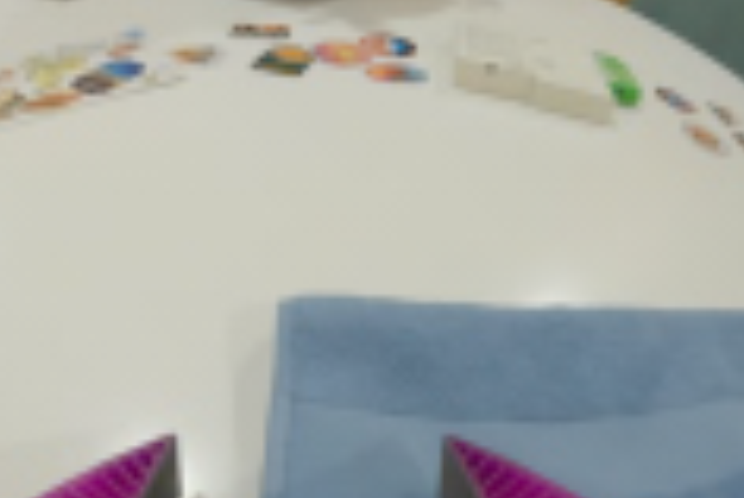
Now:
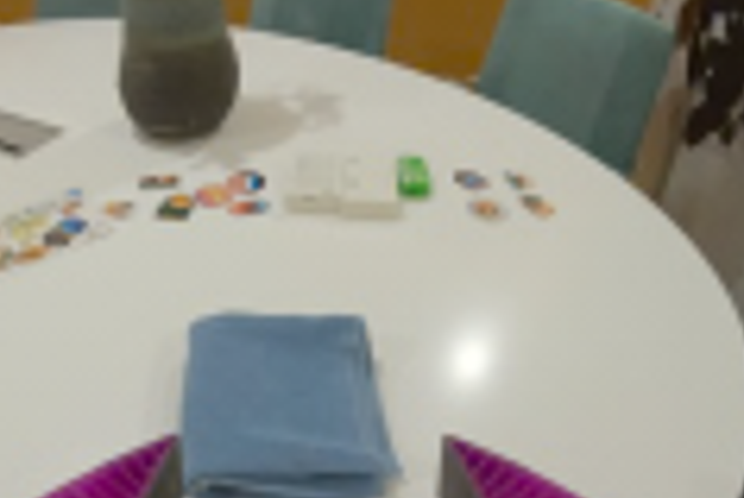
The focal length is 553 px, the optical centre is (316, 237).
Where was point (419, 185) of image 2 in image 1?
[626, 88]
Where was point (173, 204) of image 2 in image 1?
[279, 57]
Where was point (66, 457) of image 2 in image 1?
[29, 455]
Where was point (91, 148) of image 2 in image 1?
out of view
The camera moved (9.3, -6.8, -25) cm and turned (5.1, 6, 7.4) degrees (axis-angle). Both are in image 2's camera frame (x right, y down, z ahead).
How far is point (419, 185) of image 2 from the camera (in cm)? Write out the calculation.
In image 1: (626, 88)
Lens distortion: too large to triangulate
Depth by eye ≈ 77.1 cm
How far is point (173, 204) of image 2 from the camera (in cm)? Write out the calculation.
In image 1: (279, 57)
Lens distortion: too large to triangulate
Depth by eye ≈ 74.7 cm
